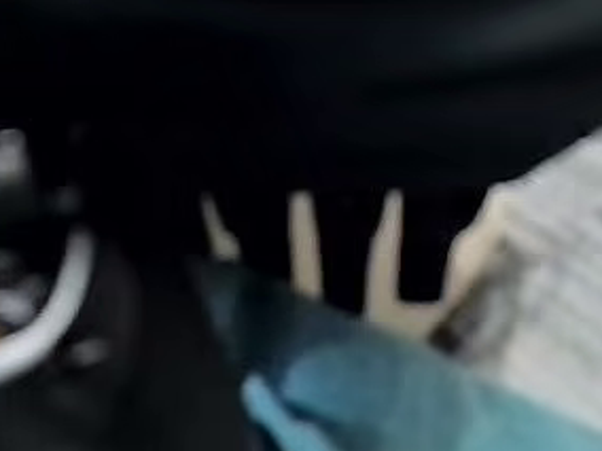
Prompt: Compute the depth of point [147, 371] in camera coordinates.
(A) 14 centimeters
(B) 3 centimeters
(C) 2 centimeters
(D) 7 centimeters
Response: (D) 7 centimeters

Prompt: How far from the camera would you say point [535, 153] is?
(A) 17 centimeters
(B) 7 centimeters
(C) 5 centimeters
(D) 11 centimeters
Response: (B) 7 centimeters

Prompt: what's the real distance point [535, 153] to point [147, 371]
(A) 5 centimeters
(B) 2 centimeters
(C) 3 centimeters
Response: (A) 5 centimeters

